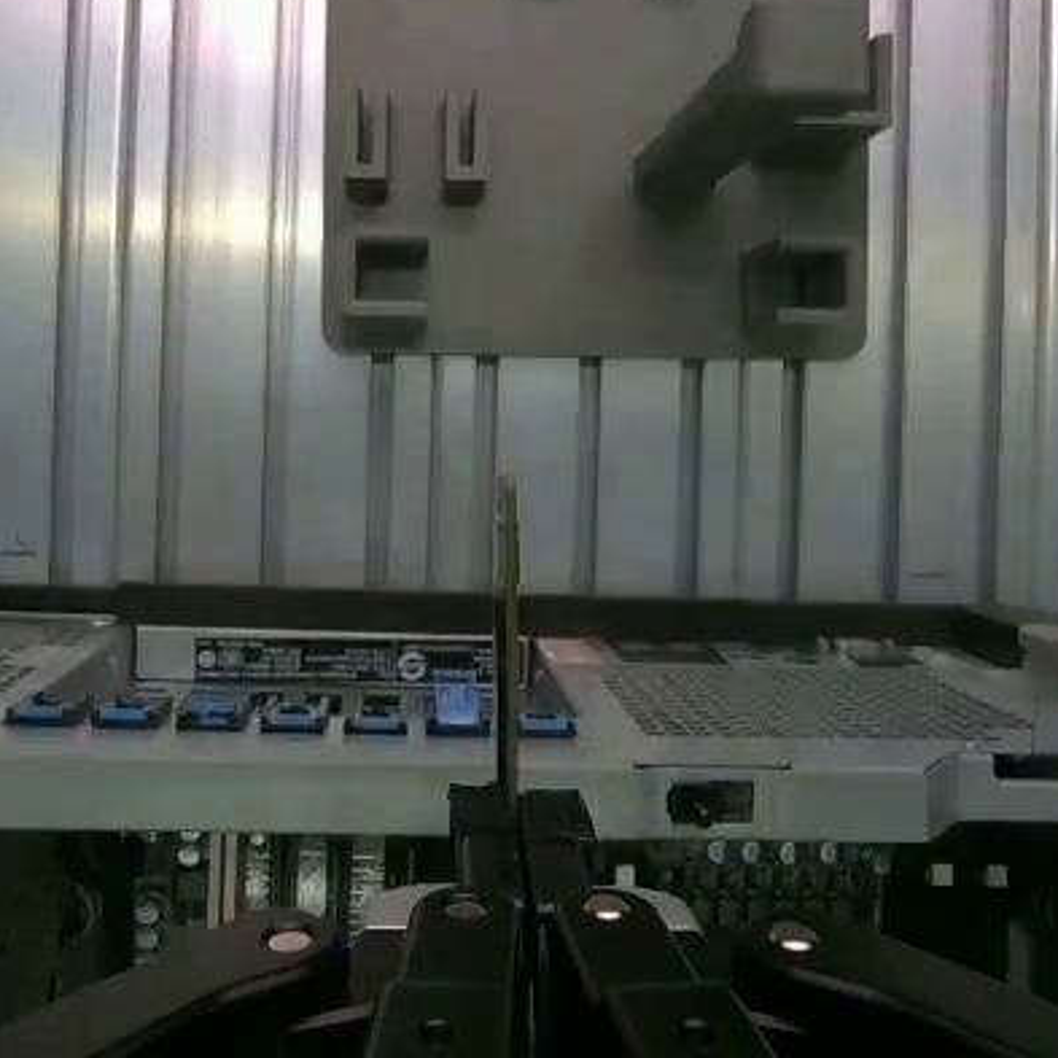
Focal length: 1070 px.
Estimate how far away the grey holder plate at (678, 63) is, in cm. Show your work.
Real size: about 20.1 cm
Endpoints: (327, 63), (889, 63)
Size in pixels = 889 - 327 = 562 px
Distance = focal length * real size / size in pixels = 1070 * 20.1 / 562 = 38.3 cm
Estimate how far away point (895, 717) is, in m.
0.284
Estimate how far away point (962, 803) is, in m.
0.256
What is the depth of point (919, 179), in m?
0.415
